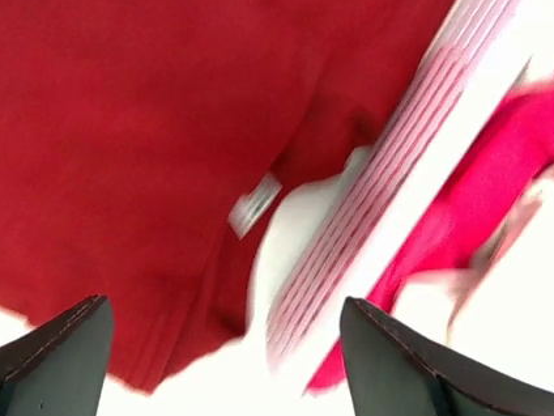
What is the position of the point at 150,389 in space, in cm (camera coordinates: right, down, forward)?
(-7.8, 11.2, 30.7)

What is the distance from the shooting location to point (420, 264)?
0.28 meters

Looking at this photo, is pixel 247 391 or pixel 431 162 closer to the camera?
pixel 431 162

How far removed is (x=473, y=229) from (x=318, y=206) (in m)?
0.09

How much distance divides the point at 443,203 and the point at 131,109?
16.6 cm

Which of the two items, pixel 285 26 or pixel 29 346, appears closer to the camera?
pixel 29 346

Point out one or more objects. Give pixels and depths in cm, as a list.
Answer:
- pink cloth (523, 152): 27.1 cm
- red cloth (72, 93): 24.2 cm

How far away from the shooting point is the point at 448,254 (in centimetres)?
28.7

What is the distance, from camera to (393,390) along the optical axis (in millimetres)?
101

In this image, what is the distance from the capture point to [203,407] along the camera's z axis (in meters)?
0.34

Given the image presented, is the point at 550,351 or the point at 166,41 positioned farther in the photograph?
the point at 550,351

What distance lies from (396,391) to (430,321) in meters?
0.18

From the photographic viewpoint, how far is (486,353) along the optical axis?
27.3 centimetres

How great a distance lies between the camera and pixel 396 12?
27.3 centimetres

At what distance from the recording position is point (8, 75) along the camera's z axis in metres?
0.23

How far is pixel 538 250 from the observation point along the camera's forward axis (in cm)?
27.3

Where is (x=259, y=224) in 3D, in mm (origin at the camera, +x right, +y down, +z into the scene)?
(-11, 10, 297)

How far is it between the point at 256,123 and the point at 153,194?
0.07 meters
